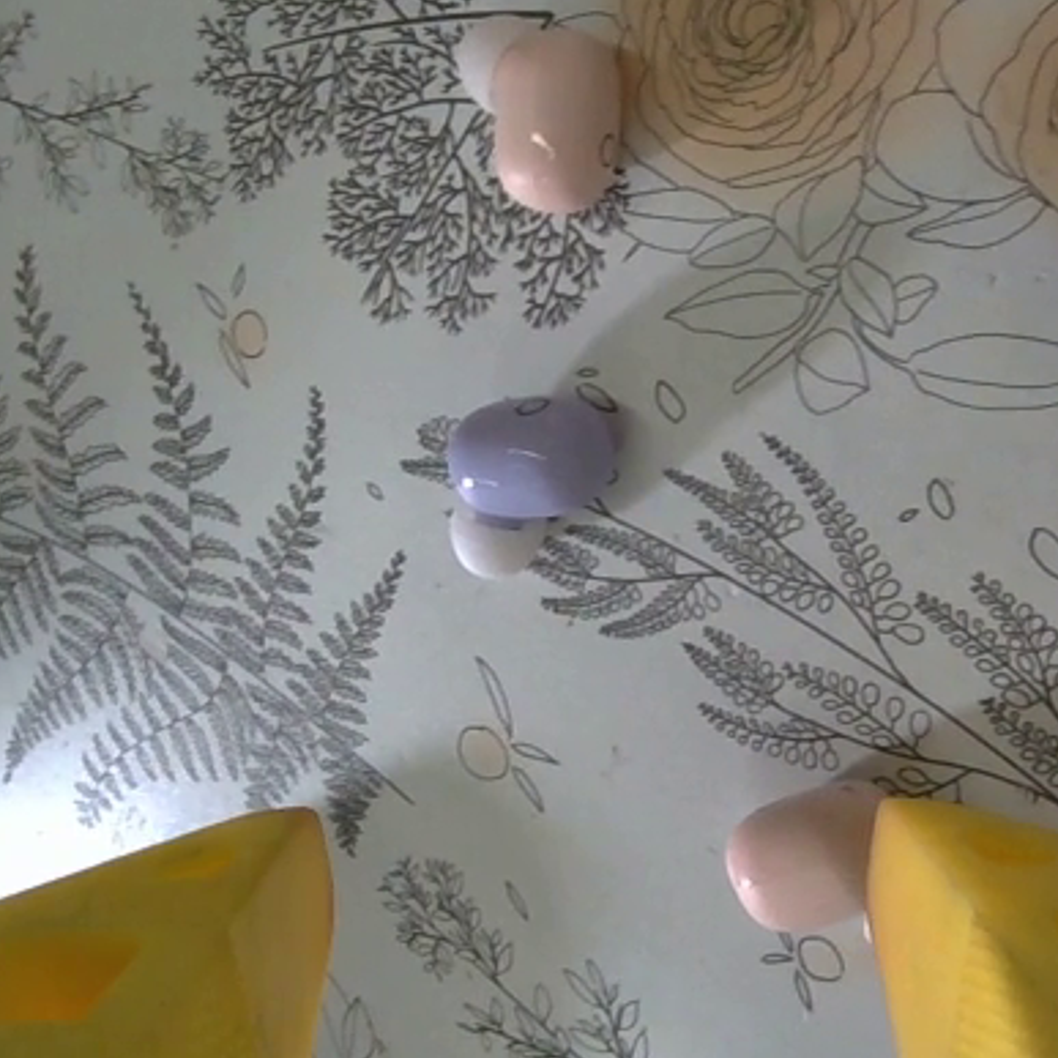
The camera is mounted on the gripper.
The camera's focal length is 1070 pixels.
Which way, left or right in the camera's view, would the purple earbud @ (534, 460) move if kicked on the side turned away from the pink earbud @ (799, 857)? right
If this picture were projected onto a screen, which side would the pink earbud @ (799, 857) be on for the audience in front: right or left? right
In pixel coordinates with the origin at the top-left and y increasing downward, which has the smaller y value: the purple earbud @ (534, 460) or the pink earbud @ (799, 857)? the purple earbud
